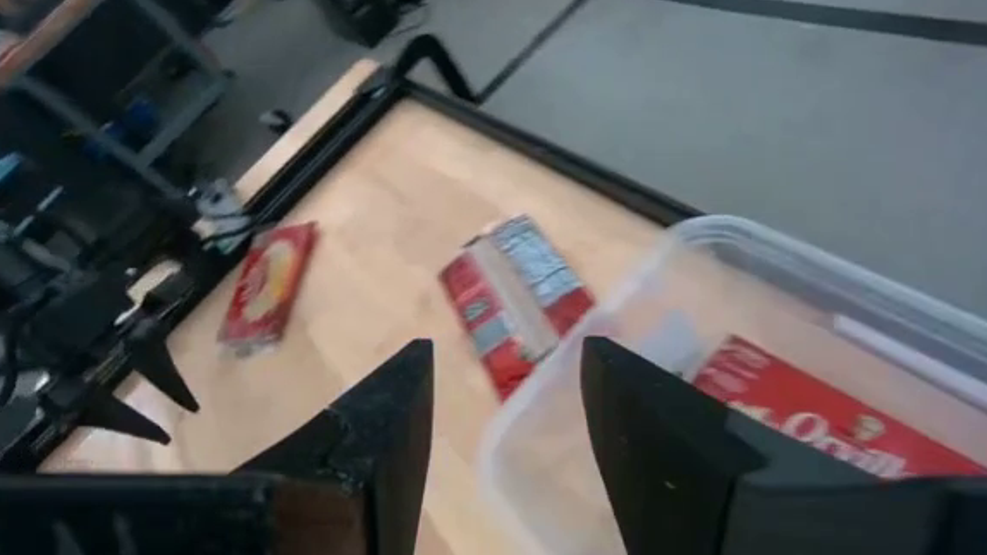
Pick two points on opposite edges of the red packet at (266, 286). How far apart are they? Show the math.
True size ≈ 17.0 cm
Endpoints: (244, 354), (287, 227)
Size in pixels = √((287 - 244)² + (354 - 227)²) = 134 px
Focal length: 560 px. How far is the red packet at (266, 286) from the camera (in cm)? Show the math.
Distance from the camera = focal length · true size / size in pixels = 560 · 17.0 / 134 = 71.0 cm
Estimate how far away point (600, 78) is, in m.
1.865
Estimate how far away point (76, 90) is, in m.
2.862
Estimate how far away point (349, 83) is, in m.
0.870
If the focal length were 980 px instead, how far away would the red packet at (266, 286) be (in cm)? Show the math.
Distance from the camera = focal length · true size / size in pixels = 980 · 17.0 / 134 = 124.3 cm
